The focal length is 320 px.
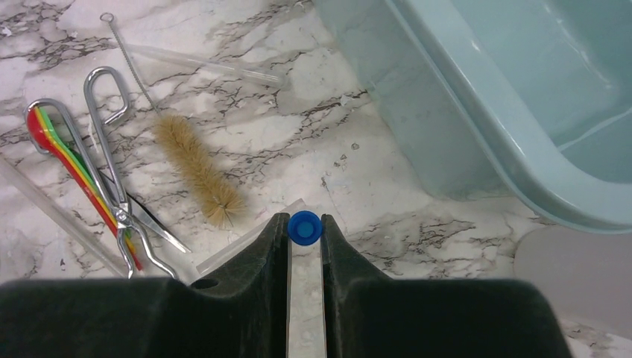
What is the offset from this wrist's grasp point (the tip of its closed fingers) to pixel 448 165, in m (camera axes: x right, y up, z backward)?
(0.067, 0.026, -0.005)

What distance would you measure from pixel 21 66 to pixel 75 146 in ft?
0.278

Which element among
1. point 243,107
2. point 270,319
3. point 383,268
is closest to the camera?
point 270,319

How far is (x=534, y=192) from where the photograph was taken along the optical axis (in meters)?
0.089

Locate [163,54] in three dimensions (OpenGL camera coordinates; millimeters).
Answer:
(-120, 98, -249)

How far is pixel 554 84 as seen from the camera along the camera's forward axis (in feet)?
0.795

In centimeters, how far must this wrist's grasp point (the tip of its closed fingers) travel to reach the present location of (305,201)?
8.3

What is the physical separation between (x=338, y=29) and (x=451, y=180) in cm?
12.7

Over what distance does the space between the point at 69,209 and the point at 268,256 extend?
0.217 meters

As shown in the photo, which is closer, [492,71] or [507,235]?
[492,71]

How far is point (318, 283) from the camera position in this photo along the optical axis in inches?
8.68

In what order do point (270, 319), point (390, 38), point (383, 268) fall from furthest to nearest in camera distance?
point (383, 268) → point (390, 38) → point (270, 319)

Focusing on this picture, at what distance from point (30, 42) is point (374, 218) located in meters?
0.306

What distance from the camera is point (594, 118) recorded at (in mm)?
237

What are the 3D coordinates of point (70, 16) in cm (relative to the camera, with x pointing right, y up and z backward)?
(-20.3, 13.5, -26.2)

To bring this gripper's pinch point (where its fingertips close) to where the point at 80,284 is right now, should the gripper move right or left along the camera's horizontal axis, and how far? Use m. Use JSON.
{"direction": "left", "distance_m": 0.020}

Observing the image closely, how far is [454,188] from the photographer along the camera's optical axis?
0.542ft

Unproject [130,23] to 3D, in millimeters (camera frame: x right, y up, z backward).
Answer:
(-153, 128, -260)

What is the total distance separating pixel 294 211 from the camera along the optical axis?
230mm

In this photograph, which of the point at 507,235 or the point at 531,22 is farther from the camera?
the point at 531,22

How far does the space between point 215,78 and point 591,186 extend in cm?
23.9

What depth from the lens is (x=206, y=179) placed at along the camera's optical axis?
217 millimetres

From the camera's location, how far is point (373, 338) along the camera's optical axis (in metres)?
0.030

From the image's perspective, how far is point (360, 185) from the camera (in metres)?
0.233

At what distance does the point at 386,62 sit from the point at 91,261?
0.771 ft

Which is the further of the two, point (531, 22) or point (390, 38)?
point (531, 22)

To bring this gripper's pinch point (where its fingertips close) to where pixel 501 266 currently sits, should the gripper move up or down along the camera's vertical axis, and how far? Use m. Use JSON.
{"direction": "down", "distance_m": 0.040}
